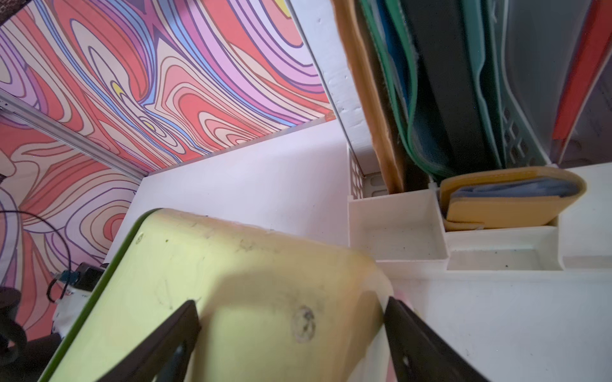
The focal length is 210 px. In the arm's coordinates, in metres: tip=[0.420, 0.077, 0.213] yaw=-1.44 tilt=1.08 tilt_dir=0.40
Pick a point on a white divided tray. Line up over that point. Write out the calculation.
White divided tray: pixel (396, 228)
Spot straight below the gripper: (297, 313)
Offset right in the image ≈ 0.047 m
Offset up in the image ≈ 0.103 m
Image right, in the arm's axes = (cos(yaw), sin(yaw)) = (cos(-1.44), sin(-1.44)) = (0.130, -0.991)
Image up, in the arm's axes = (-sin(yaw), cos(yaw)) = (0.991, 0.130)
Move = offset right * image right + offset up * image up = 0.047 * (0.130, -0.991) + 0.103 * (0.991, 0.130) = (0.108, -0.033) m
Goal = tip + move = (0.420, 0.077) + (0.108, -0.033) = (0.528, 0.044) m
Distance to move = sqrt(0.108^2 + (-0.033)^2) = 0.113 m
Lined up before the move (within 0.02 m)? 0.113 >= 0.02, so no
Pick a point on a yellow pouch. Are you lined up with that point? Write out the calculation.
Yellow pouch: pixel (468, 212)
Spot straight below the gripper: (297, 313)
Offset right in the image ≈ 0.105 m
Offset up in the image ≈ 0.075 m
Image right, in the arm's axes = (cos(yaw), sin(yaw)) = (cos(-1.44), sin(-1.44)) = (0.130, -0.991)
Image up, in the arm's axes = (-sin(yaw), cos(yaw)) = (0.991, 0.130)
Move = offset right * image right + offset up * image up = 0.105 * (0.130, -0.991) + 0.075 * (0.991, 0.130) = (0.088, -0.094) m
Goal = tip + move = (0.420, 0.077) + (0.088, -0.094) = (0.508, -0.017) m
Distance to move = sqrt(0.088^2 + (-0.094)^2) = 0.129 m
Lined up (within 0.02 m)? 0.129 >= 0.02, so no
